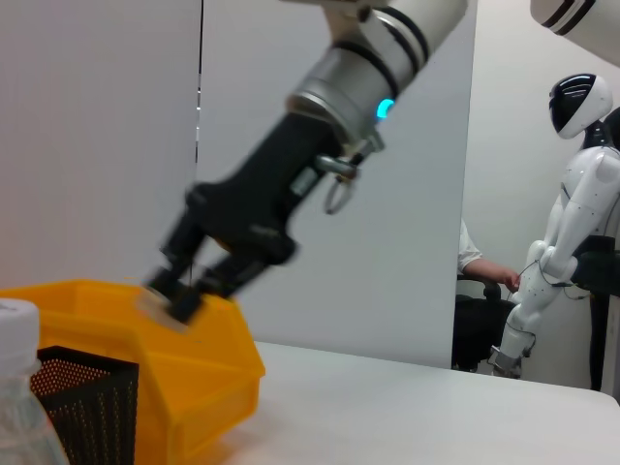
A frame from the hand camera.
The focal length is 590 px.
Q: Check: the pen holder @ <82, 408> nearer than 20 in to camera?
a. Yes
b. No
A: a.
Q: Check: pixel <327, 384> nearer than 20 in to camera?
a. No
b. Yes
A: a.
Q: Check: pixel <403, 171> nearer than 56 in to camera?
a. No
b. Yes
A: b.
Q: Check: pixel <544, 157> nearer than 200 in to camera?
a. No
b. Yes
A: b.
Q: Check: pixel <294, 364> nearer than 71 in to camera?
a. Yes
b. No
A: a.
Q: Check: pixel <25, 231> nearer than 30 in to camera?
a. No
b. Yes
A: b.
